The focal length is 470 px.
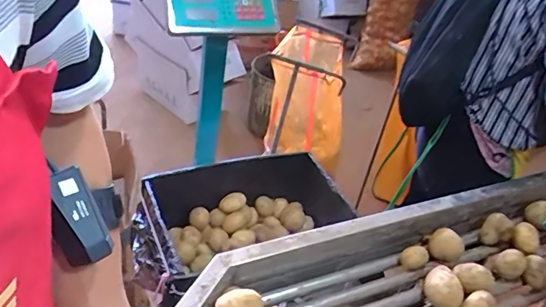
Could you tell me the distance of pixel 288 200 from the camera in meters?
1.096

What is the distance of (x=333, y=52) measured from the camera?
1.599 m

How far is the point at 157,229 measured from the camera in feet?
2.827

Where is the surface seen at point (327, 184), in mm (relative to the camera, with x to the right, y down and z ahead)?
(118, 69, 1037)

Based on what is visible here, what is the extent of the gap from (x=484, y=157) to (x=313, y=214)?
1.240 feet

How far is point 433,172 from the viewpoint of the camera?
3.548ft

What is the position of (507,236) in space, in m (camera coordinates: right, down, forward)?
(0.370, 0.131, 0.747)

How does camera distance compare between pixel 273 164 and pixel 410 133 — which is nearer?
pixel 273 164

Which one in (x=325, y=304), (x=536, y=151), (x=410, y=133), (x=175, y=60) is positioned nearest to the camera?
(x=325, y=304)

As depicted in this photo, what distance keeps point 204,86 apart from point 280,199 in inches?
12.46

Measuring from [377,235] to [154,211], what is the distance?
16.40 inches

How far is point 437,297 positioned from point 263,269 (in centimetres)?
23.9

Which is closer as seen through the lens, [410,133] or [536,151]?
[536,151]

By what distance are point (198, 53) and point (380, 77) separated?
1.113 m

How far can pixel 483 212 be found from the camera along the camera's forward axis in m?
0.780

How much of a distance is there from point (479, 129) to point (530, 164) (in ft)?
0.422

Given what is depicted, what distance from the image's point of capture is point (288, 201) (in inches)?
43.24

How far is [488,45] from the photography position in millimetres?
903

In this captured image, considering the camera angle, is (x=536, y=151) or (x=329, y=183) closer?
(x=536, y=151)

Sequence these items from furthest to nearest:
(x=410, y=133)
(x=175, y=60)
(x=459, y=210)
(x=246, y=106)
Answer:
(x=246, y=106) → (x=175, y=60) → (x=410, y=133) → (x=459, y=210)

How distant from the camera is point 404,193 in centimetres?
130.8

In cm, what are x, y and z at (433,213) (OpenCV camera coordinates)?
(25.5, 9.5, 75.0)

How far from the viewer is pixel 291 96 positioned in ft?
4.692
